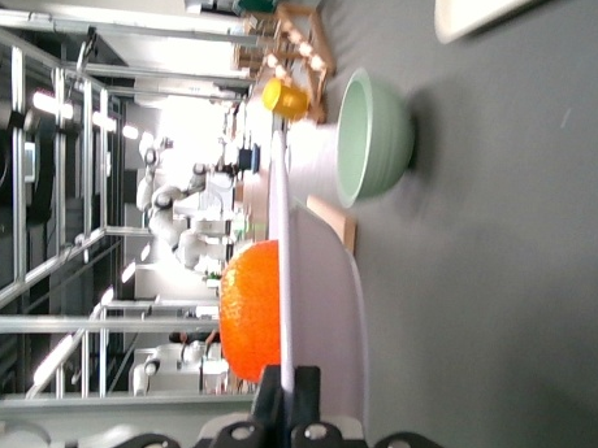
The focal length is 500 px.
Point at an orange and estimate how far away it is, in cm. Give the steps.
Location: (252, 311)
Edge pixels: (249, 246), (249, 381)
Apparent size = 381 - 246 = 135 px
Real size ≈ 6.1 cm
Depth = focal length * real size / apparent size = 500 * 6.1 / 135 = 22.6 cm
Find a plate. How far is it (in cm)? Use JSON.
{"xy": [332, 300], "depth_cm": 18.1}
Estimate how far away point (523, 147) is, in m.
0.322
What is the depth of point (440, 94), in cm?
44.7
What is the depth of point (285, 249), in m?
0.174
